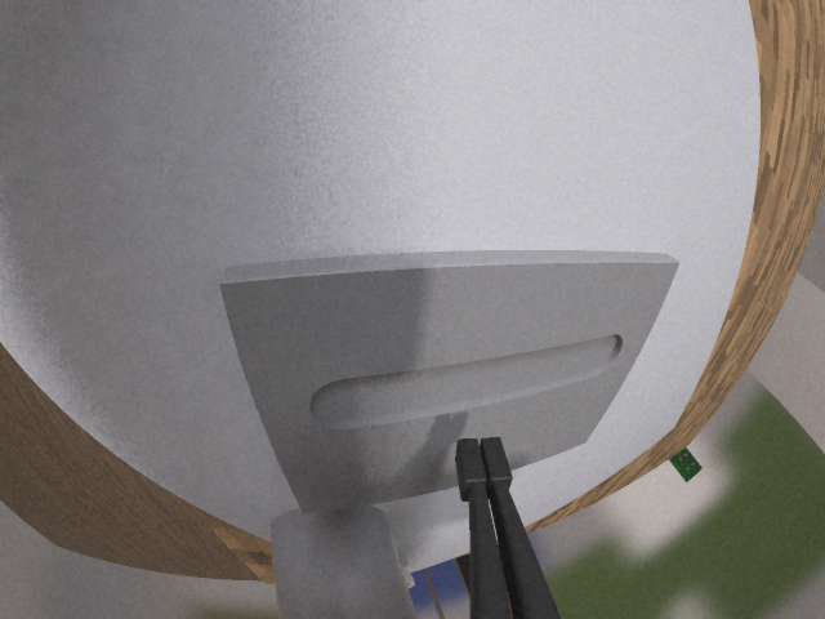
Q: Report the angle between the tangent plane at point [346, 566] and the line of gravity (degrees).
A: 0
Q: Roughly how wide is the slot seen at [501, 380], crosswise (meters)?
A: 0.027
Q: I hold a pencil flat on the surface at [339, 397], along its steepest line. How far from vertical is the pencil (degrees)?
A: 90
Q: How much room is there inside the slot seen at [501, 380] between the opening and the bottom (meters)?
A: 0.004
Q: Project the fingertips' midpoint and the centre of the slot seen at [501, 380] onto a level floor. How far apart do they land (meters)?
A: 0.022
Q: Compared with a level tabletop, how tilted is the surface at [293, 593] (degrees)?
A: 90
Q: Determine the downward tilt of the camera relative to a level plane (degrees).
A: 54
